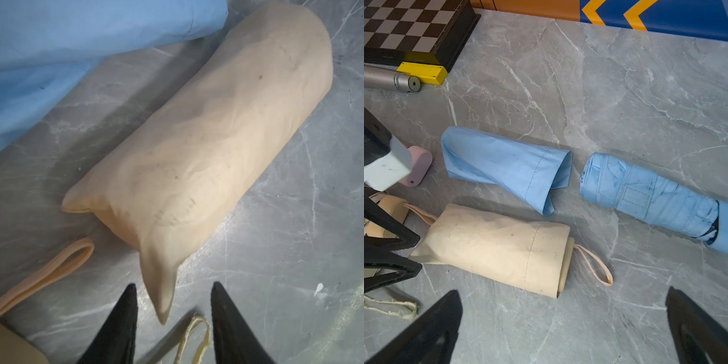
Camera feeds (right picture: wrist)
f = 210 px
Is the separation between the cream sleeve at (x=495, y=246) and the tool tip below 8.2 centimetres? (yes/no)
no

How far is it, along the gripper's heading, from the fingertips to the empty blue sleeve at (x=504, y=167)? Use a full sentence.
Depth-wise, along the approach, the empty blue sleeve at (x=504, y=167) lies in front of the fingers by 18 centimetres.

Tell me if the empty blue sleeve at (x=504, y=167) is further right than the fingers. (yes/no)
no

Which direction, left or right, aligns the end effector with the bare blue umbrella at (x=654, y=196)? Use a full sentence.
With the gripper as reference, the bare blue umbrella at (x=654, y=196) sits to the right.

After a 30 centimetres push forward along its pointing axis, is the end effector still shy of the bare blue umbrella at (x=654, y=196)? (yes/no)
no

